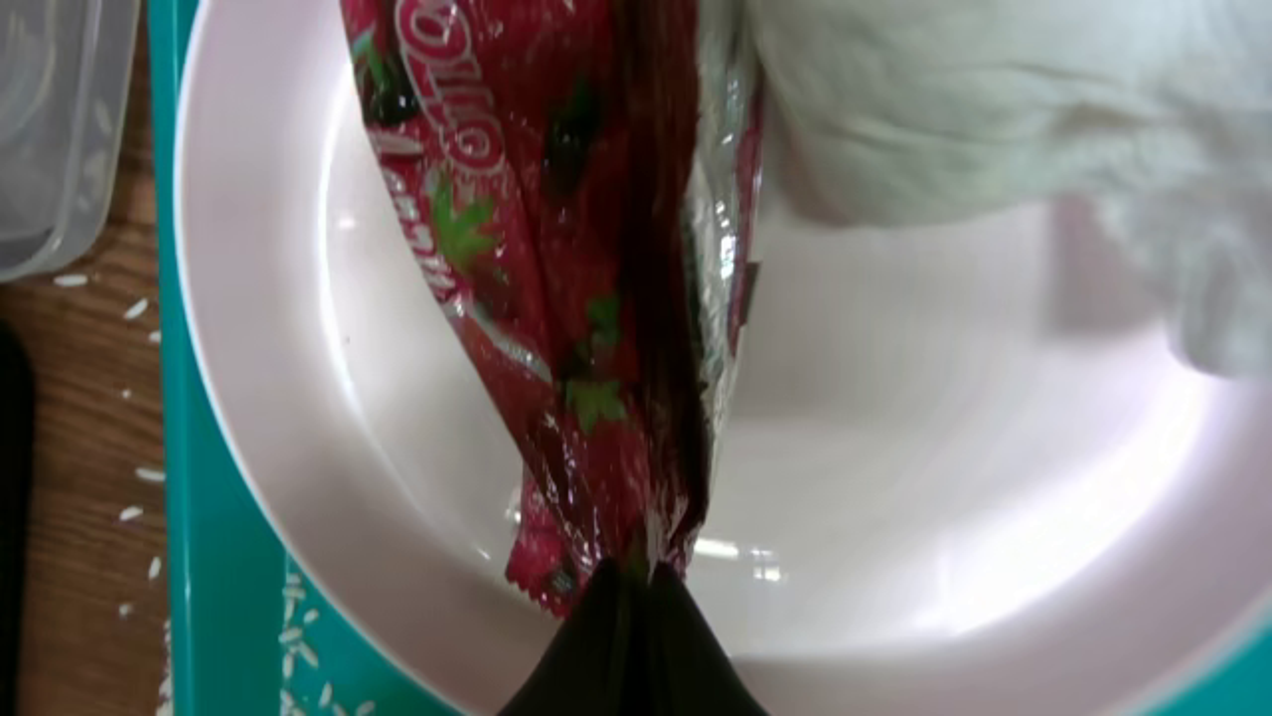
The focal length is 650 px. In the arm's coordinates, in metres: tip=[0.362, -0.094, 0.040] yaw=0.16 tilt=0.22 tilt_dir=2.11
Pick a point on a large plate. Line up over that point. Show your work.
Large plate: at (982, 549)
Spot straight below the gripper: (647, 482)
Gap right in the picture ≈ 0.064 m
Gap up in the picture ≈ -0.009 m
Picture right, in the arm's axes = (cos(yaw), sin(yaw)) = (cos(0.16), sin(0.16)) = (0.987, 0.159)
Picture up, in the arm's axes = (-sin(yaw), cos(yaw)) = (-0.159, 0.987)
Move = gap right × picture right + gap up × picture up = 0.064 × (0.987, 0.159) + (-0.009) × (-0.159, 0.987) = (0.065, 0.001) m
Goal = tip + move = (0.362, -0.094) + (0.065, 0.001) = (0.427, -0.093) m
Length of the move = √(0.065² + 0.001²) = 0.065 m
Already lined up (within 0.02 m)? 0.065 ≥ 0.02, so no
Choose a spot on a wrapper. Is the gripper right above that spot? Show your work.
Wrapper: at (563, 110)
Spot straight below the gripper: (647, 482)
Gap right in the picture ≈ -0.010 m
Gap up in the picture ≈ 0.066 m
Picture right, in the arm's axes = (cos(yaw), sin(yaw)) = (cos(0.16), sin(0.16)) = (0.987, 0.159)
Picture up, in the arm's axes = (-sin(yaw), cos(yaw)) = (-0.159, 0.987)
Move = gap right × picture right + gap up × picture up = -0.010 × (0.987, 0.159) + 0.066 × (-0.159, 0.987) = (-0.020, 0.064) m
Goal = tip + move = (0.362, -0.094) + (-0.020, 0.064) = (0.342, -0.030) m
Length of the move = √((-0.020)² + 0.064²) = 0.067 m
Lined up (within 0.02 m)? 0.067 ≥ 0.02, so no
